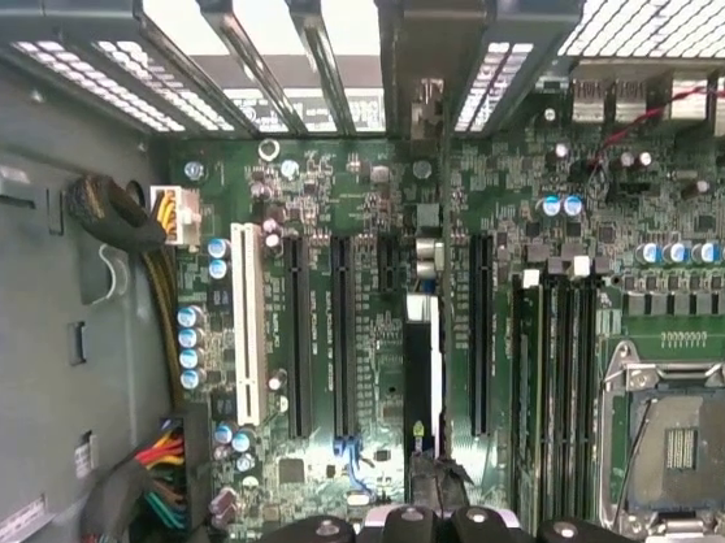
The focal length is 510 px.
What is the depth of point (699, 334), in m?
0.23
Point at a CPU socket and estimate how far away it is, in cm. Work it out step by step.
Position in the image: (681, 447)
Opposite edges: (685, 361), (685, 529)
Apparent size = 529 - 361 = 168 px
Real size ≈ 8.0 cm
Distance from the camera = focal length * real size / apparent size = 510 * 8.0 / 168 = 24.3 cm
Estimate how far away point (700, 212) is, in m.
0.23
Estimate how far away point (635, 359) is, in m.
0.23
